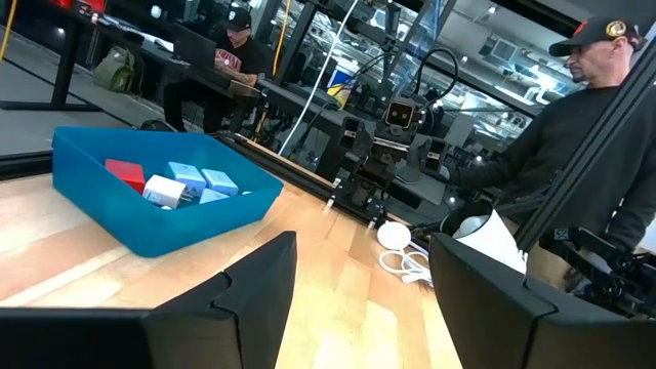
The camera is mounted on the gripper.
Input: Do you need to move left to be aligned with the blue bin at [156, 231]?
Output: Yes
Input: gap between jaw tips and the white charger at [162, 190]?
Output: 0.395 m
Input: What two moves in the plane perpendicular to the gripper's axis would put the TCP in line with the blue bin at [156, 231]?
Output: 0.188 m to the left, 0.100 m down
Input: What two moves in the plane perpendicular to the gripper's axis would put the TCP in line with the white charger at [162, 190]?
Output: 0.231 m to the left, 0.094 m down
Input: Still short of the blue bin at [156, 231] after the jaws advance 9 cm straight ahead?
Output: Yes
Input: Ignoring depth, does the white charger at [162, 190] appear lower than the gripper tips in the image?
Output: No
